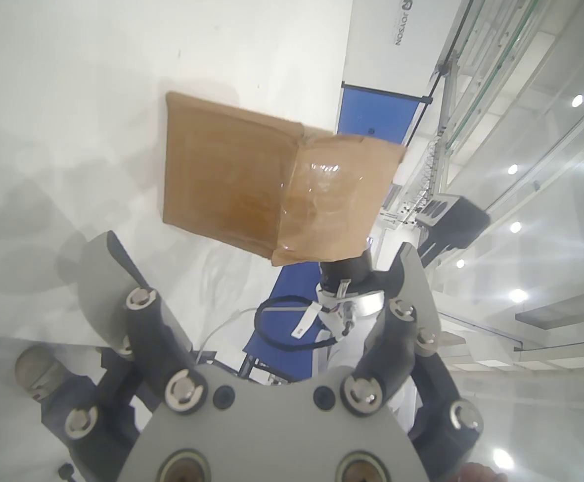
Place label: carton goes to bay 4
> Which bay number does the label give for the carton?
Bay 4
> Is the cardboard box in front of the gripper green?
No, the box is brown.
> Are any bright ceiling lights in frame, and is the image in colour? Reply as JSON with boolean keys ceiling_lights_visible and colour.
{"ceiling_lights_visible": true, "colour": true}
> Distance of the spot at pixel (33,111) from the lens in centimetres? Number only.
6.9
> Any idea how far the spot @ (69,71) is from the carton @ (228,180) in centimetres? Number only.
7.4
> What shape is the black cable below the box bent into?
A rounded loop
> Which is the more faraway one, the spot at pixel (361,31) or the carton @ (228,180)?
spot at pixel (361,31)
